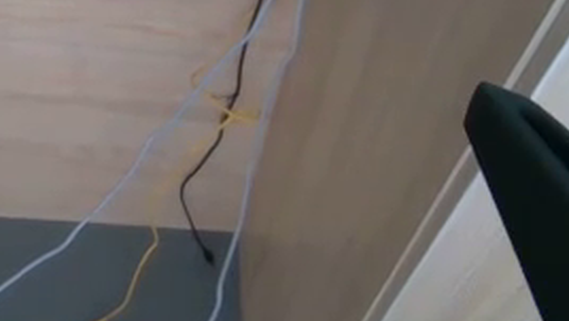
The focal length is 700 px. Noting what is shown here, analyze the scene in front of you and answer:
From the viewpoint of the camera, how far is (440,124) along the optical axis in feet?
1.856

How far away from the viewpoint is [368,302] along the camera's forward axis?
2.238 feet

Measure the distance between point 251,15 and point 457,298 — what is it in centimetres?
51.0

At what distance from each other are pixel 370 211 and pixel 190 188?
612 mm

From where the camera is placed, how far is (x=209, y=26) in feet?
3.281

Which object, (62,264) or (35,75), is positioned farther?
(62,264)

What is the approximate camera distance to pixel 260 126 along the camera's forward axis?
1153 millimetres

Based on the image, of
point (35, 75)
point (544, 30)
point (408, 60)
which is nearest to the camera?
point (544, 30)

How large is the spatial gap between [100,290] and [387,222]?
720mm

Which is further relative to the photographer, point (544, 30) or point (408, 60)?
point (408, 60)

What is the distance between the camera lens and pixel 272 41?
3.372ft

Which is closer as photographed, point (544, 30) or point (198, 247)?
point (544, 30)

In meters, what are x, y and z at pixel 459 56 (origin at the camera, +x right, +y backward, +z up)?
(0.123, -0.542, 0.075)

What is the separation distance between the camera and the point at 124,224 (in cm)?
131.4

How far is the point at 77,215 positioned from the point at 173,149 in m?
0.257

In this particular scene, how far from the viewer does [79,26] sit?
3.206 ft

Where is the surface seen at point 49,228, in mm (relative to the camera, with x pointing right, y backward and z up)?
(-430, -1270, -128)

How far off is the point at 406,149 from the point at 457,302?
13.8cm

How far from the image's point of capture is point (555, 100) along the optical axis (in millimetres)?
467

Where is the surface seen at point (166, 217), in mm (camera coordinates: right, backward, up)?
(-218, -1307, -108)

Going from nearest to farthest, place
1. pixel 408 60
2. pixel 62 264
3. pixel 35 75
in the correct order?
pixel 408 60 < pixel 35 75 < pixel 62 264

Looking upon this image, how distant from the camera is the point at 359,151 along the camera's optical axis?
73.4cm

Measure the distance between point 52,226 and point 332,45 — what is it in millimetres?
699
